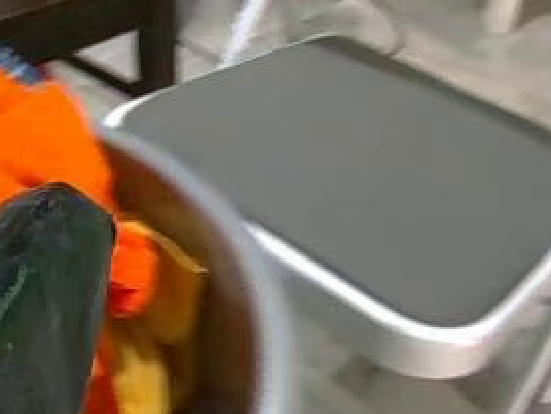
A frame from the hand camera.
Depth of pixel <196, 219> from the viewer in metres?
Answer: 0.382 m.
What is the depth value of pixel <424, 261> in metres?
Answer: 0.626 m.
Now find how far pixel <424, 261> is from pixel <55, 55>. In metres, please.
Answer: 0.506 m.
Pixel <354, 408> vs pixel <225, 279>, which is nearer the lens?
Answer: Pixel <225, 279>.
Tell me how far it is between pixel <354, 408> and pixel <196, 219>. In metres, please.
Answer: 0.722 m.
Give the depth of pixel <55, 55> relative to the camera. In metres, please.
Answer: 0.917 m.
